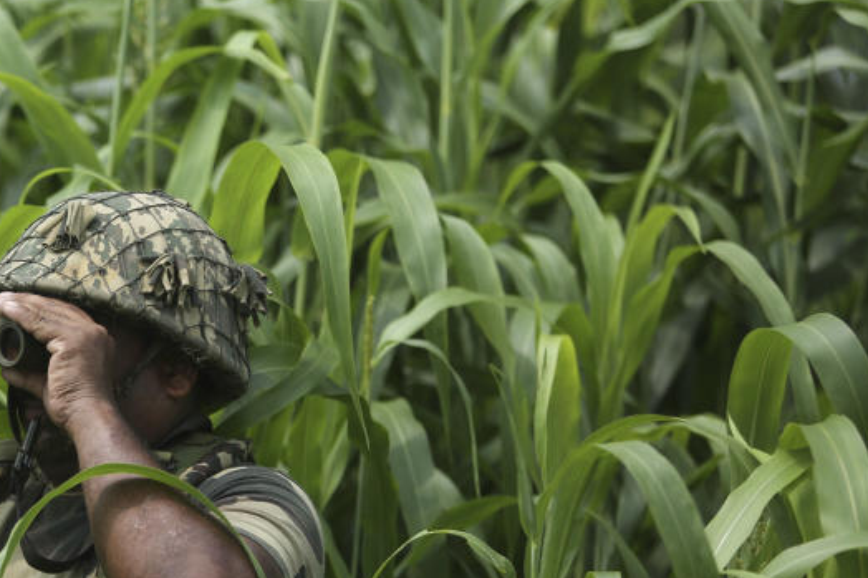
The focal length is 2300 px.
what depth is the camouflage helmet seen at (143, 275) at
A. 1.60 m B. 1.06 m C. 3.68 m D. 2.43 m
D. 2.43 m
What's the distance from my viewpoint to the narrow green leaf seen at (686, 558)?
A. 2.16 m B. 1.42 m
A. 2.16 m
